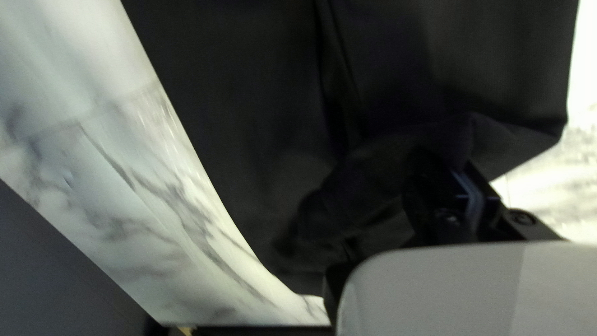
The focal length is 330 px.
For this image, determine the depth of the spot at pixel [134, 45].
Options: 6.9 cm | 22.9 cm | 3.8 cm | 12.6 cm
22.9 cm
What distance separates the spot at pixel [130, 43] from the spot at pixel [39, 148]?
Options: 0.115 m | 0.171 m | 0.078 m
0.171 m
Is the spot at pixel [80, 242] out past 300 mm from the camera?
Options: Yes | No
Yes
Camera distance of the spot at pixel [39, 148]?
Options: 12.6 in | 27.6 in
12.6 in
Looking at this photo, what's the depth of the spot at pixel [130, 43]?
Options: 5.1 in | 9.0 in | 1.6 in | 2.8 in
9.0 in
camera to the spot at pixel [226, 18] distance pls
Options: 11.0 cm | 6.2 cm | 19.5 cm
19.5 cm
